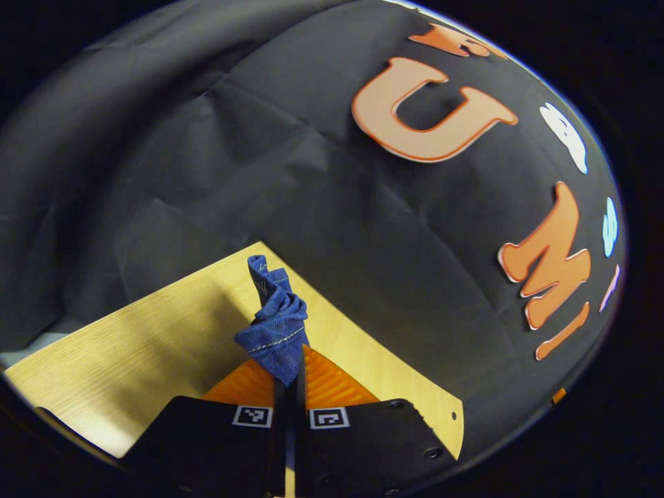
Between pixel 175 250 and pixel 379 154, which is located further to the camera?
pixel 175 250

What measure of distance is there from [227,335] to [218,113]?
0.592 metres

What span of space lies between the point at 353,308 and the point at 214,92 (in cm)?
80.1

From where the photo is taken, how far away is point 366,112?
17.02 inches

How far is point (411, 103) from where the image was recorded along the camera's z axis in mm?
392

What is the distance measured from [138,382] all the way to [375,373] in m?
0.566

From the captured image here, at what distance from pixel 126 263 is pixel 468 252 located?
0.973 meters

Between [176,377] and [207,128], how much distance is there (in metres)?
0.623

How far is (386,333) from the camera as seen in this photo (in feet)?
2.117

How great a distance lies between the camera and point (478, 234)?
0.436 m

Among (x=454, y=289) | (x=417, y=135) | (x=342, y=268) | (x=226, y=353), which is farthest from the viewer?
(x=342, y=268)

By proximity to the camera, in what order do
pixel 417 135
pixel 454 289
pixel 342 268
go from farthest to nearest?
1. pixel 342 268
2. pixel 454 289
3. pixel 417 135

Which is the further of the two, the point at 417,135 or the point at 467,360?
the point at 467,360

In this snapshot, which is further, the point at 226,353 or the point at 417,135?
the point at 417,135

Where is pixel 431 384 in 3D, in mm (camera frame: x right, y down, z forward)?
(424, 591, 657)

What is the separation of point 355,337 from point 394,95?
741 mm

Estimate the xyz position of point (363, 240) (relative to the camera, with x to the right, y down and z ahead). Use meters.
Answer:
(0.080, -0.025, 0.561)

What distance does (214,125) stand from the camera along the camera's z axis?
0.443 meters

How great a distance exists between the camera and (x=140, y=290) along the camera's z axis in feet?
1.799

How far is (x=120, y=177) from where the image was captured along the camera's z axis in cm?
32.9

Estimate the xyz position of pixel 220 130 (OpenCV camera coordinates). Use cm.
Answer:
(-27.7, -36.2, 45.9)

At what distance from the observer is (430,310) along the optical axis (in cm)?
55.5

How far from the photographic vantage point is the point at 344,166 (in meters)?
0.515
